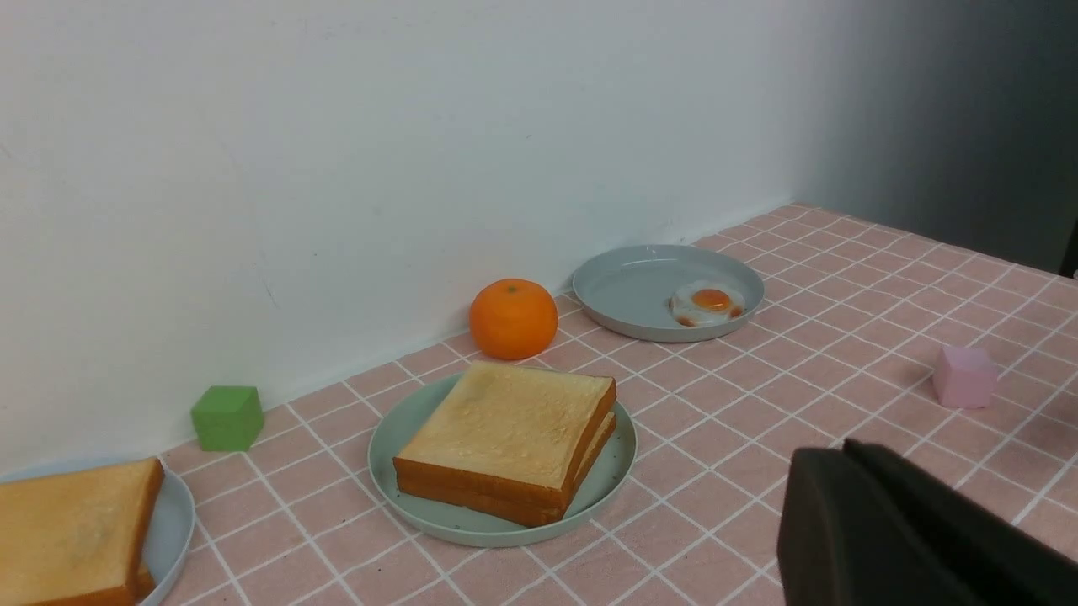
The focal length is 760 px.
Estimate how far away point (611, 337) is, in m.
0.695
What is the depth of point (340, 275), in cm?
61.4
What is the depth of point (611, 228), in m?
0.799
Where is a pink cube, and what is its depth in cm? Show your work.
Location: (963, 380)
Opposite edges: (962, 407), (967, 348)
Apparent size = sqrt((967 - 962)**2 + (407 - 348)**2) = 59 px
Real size ~ 4.5 cm
Distance = focal length * real size / apparent size = 760 * 4.5 / 59 = 58.0 cm
